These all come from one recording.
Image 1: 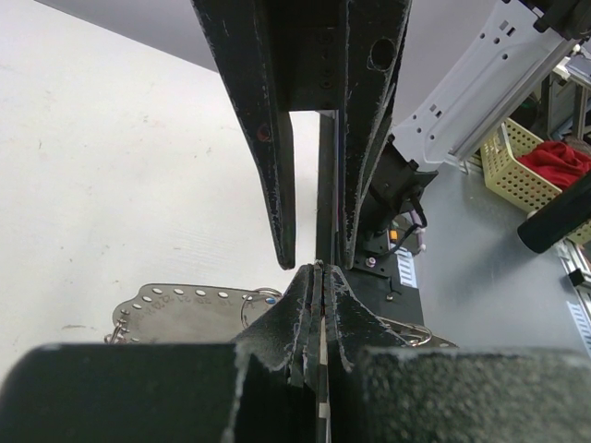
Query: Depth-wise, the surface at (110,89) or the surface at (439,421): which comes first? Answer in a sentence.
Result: The surface at (439,421) is nearer.
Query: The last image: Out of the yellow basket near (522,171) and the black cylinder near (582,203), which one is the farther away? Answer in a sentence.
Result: It's the yellow basket.
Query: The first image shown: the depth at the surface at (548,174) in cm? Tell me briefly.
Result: 82.2 centimetres.
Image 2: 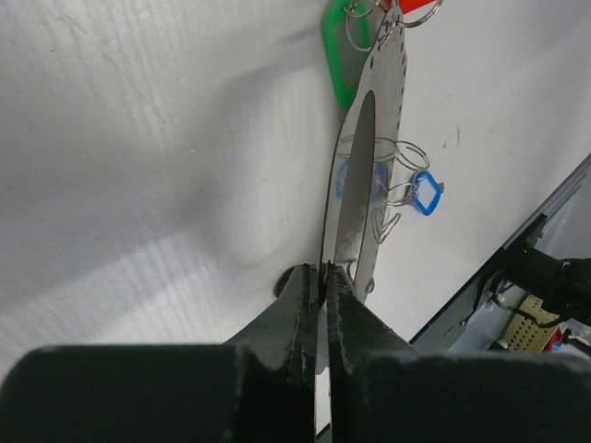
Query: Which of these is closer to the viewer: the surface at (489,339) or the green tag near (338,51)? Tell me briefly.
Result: the green tag near (338,51)
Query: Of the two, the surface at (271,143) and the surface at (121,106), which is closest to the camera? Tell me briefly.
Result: Closer: the surface at (121,106)
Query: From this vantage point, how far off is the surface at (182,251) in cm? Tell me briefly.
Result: Somewhere near 15.8 centimetres.
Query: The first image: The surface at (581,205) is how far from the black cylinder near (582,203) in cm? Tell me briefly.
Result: Around 0.3 centimetres, point to point.
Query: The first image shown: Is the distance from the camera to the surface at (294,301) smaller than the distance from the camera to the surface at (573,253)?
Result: Yes
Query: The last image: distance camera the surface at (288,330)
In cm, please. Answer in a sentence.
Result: The camera is 8.4 centimetres from the surface at (288,330).
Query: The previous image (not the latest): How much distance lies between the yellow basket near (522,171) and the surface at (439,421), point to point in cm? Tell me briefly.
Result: About 86.4 centimetres.
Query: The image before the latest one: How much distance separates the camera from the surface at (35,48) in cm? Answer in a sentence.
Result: That's 56.5 centimetres.
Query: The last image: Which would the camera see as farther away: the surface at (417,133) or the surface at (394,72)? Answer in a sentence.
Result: It would be the surface at (417,133).
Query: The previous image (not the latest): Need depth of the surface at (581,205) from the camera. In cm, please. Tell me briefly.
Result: Close to 65.9 centimetres.
